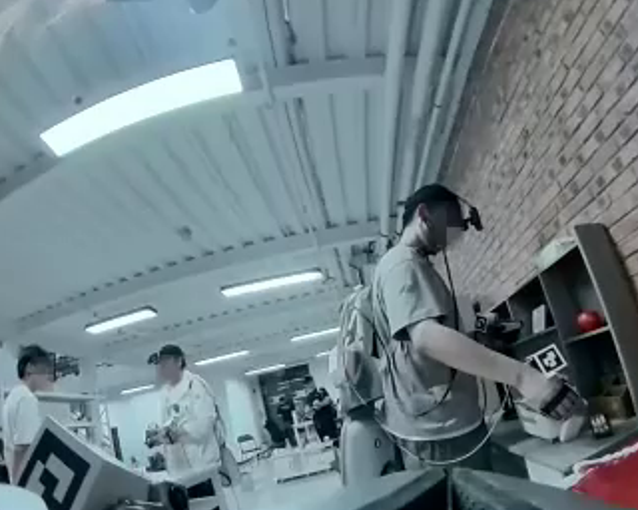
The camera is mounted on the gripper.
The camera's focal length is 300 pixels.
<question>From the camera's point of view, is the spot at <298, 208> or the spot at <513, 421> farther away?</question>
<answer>The spot at <298, 208>.</answer>
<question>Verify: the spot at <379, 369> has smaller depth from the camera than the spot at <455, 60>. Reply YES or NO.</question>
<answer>YES.</answer>
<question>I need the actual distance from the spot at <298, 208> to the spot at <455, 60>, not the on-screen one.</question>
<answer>209 cm.</answer>
